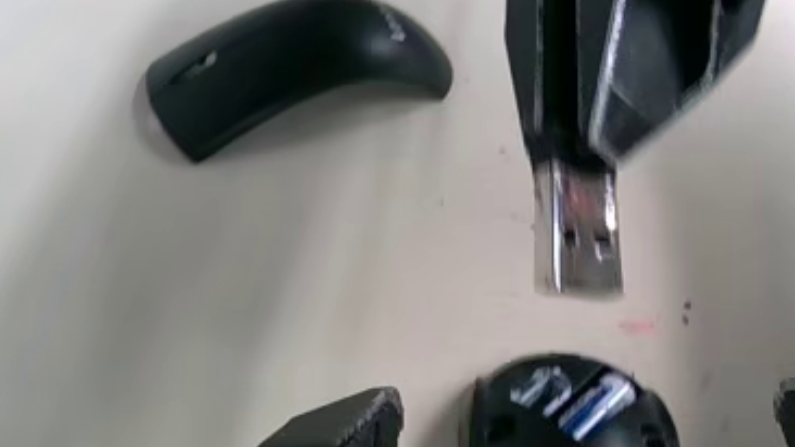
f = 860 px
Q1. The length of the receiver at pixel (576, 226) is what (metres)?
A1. 0.014 m

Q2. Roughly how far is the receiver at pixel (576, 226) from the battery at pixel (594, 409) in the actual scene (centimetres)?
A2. 13.8 cm

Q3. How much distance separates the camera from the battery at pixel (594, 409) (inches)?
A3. 8.9 in

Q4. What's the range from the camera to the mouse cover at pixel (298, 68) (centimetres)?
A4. 29.9 cm

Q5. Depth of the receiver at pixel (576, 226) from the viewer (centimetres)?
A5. 9.2 cm

